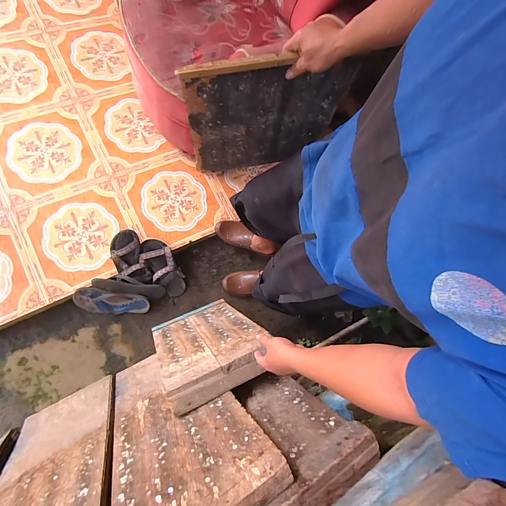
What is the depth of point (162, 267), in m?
1.147
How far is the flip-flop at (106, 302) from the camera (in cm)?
114.2
